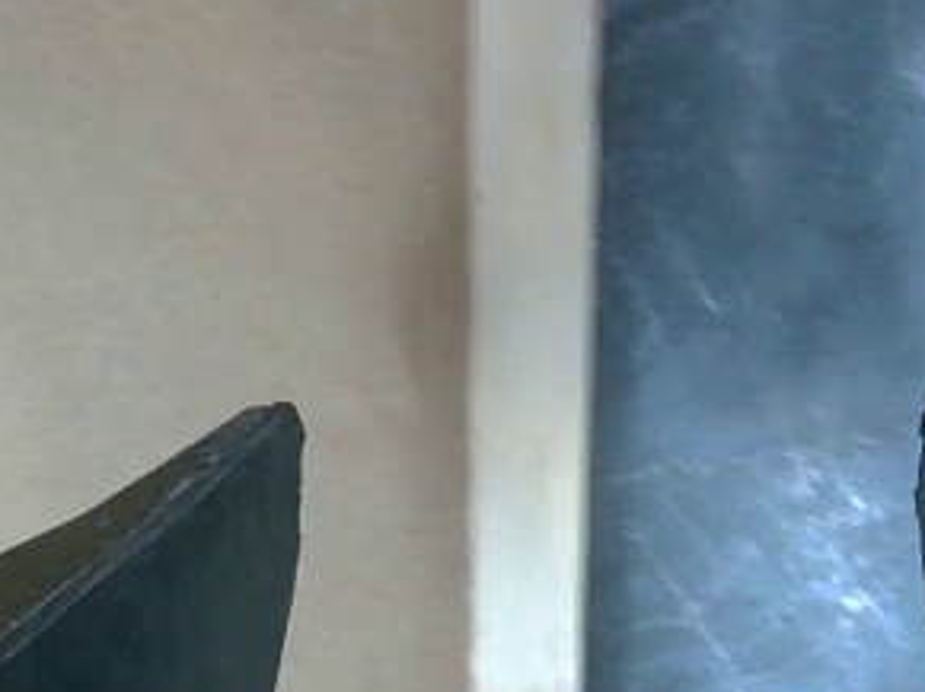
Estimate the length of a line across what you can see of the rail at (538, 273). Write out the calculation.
Physical span ≈ 1.7 cm
Endpoints: (471, 273), (595, 274)
Span in the image = √((595 − 471)² + (274 − 273)²) = 124 px
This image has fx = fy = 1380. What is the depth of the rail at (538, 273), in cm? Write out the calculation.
Depth = focal length × physical span ÷ span in the image = 1380 × 1.7 ÷ 124 = 18.9 cm
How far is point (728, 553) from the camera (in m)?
0.200
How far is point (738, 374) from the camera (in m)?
0.193
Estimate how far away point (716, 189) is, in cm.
18.6
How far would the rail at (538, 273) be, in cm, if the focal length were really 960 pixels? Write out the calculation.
Depth = focal length × physical span ÷ span in the image = 960 × 1.7 ÷ 124 = 13.2 cm
